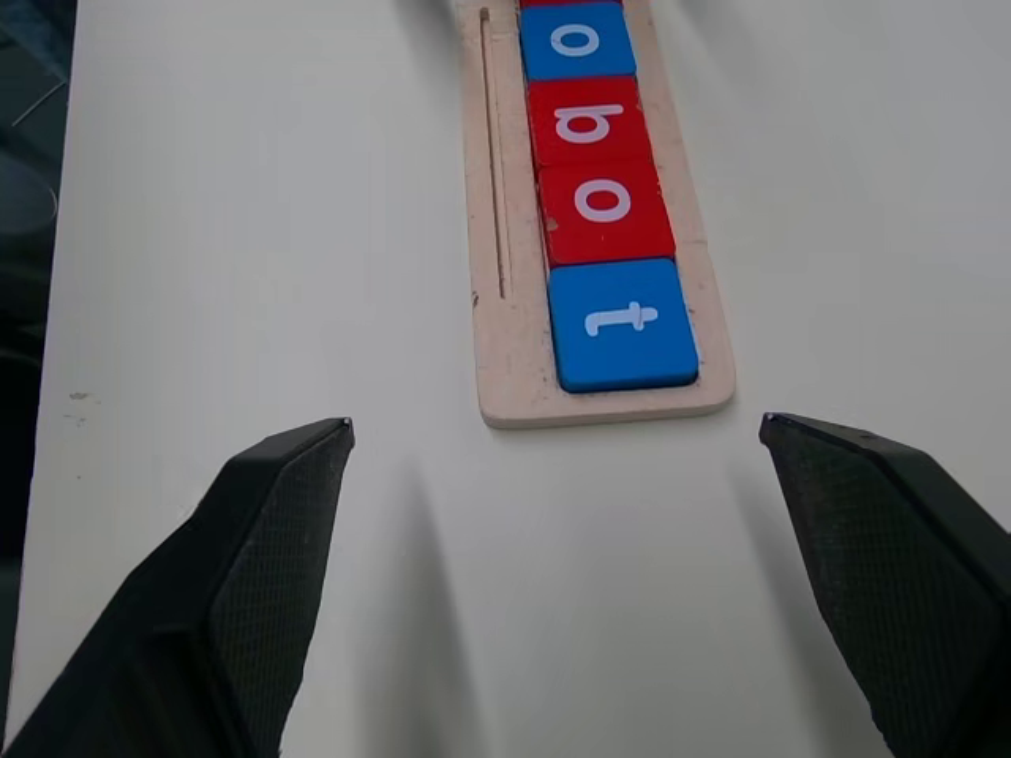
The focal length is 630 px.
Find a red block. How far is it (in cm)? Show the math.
Location: (585, 119)
Edges: (532, 125), (643, 116)
Size in the image = sqrt((643 - 532)^2 + (125 - 116)^2) = 111 px
True size: about 3.0 cm
Distance from the camera = focal length * true size / size in the image = 630 * 3.0 / 111 = 17.0 cm
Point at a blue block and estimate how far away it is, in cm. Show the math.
Location: (620, 315)
Edges: (554, 332), (687, 320)
Size in the image = sqrt((687 - 554)^2 + (332 - 320)^2) = 134 px
True size: about 3.1 cm
Distance from the camera = focal length * true size / size in the image = 630 * 3.1 / 134 = 14.6 cm
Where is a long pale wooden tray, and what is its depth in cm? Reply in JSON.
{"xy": [522, 394], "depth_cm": 14.6}
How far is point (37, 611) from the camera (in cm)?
13.2
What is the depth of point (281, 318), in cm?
15.8
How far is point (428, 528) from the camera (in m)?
0.140
